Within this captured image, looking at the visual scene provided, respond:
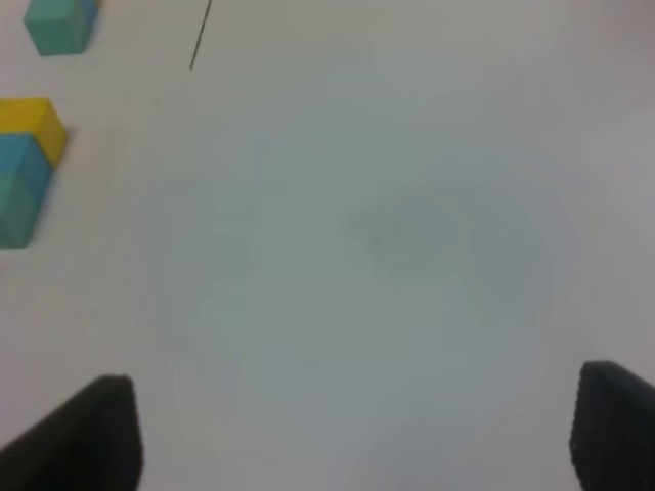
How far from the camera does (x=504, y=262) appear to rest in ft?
1.43

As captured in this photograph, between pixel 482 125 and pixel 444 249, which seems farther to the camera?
pixel 482 125

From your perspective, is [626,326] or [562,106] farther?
[562,106]

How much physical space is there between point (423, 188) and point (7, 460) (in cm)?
41.6

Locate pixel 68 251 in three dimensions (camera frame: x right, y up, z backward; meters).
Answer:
(-0.186, -0.003, -0.446)

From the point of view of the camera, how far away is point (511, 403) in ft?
1.22

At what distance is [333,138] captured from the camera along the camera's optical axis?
516mm

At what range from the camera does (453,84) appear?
0.56 m

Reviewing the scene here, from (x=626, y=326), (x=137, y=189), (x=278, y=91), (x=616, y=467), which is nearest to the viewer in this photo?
(x=616, y=467)

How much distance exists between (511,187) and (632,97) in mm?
161

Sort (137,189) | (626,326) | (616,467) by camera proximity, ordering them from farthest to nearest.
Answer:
(137,189) > (626,326) > (616,467)

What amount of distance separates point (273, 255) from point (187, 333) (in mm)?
82

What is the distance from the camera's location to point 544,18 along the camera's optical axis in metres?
0.62

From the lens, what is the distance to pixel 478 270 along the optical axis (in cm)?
43.2

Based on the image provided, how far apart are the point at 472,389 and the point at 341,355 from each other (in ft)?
0.27

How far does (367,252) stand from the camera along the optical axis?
443 mm

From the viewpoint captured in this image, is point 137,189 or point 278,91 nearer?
point 137,189

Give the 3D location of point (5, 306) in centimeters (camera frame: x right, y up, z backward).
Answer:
(-21.5, -4.0, -41.8)

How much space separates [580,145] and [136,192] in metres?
0.35

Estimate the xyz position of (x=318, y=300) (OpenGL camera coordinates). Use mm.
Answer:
(-7, -36, -418)

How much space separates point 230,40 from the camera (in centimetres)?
60.3

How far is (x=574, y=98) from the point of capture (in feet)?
1.78

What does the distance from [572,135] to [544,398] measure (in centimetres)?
24.0
